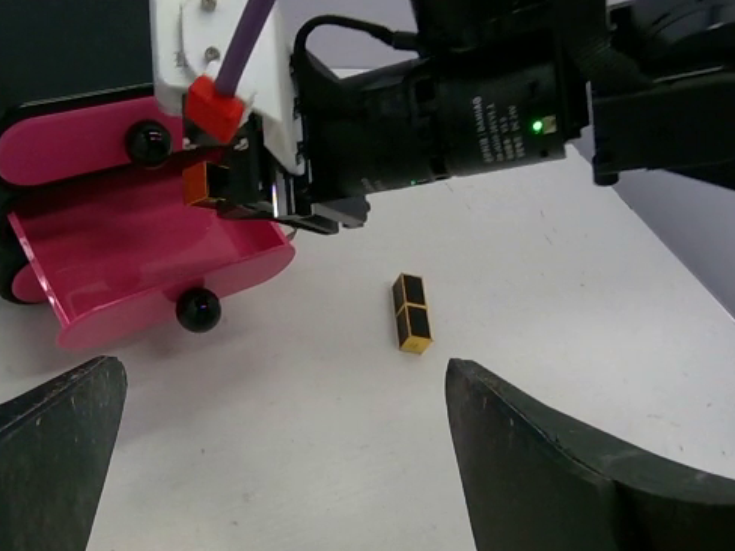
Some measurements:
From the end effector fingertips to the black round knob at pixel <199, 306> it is 25 cm.
